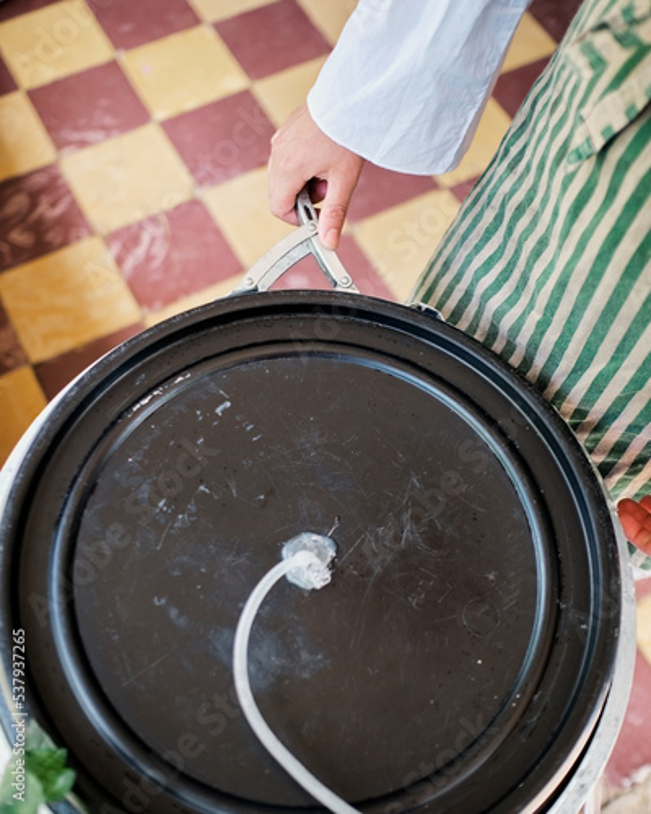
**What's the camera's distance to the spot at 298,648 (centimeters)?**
103.6 cm, roughly.

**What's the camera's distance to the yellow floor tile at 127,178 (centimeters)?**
202.1 cm, roughly.

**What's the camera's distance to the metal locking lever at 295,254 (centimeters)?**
119.8 cm, roughly.

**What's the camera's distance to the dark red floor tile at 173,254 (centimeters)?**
194.8 cm, roughly.

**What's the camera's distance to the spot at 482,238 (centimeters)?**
121.9 cm, roughly.

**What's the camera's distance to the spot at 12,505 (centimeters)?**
104.4 cm, roughly.

